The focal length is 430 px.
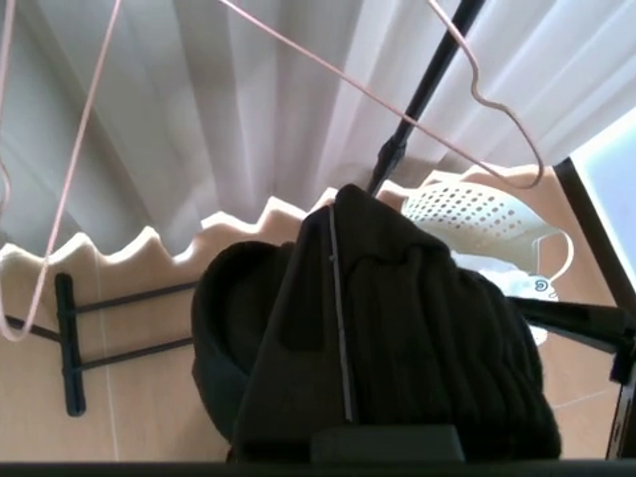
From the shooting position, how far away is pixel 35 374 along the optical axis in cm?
119.3

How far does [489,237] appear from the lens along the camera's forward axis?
1.353m

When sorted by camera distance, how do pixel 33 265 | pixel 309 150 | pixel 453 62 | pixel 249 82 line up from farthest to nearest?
pixel 33 265
pixel 309 150
pixel 453 62
pixel 249 82

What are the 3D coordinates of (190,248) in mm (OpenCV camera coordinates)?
(-407, 30, 1374)

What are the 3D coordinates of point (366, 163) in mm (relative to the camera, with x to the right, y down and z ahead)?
(144, -224, 1285)

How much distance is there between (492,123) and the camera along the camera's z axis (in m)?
1.226

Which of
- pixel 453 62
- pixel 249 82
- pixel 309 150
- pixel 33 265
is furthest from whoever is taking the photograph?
pixel 33 265

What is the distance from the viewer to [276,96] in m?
0.921

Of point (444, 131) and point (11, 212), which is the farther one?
point (444, 131)

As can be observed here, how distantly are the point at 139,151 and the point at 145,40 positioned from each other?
0.769 feet

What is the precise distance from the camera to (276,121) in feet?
3.326

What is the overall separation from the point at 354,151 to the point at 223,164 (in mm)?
382

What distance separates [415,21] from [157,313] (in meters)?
1.037

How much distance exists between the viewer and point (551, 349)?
143.2 centimetres

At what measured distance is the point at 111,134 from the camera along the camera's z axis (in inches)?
29.13

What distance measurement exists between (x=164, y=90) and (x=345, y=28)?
34.4 centimetres

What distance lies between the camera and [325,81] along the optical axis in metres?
0.843

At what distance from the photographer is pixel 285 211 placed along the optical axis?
1.453 m

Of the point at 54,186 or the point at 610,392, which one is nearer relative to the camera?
the point at 54,186

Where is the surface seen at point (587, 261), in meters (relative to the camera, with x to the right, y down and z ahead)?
(0.985, 0.084, 1.566)

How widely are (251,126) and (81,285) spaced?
77.7 centimetres

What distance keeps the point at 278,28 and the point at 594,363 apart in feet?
4.740

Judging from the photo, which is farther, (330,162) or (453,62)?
(330,162)
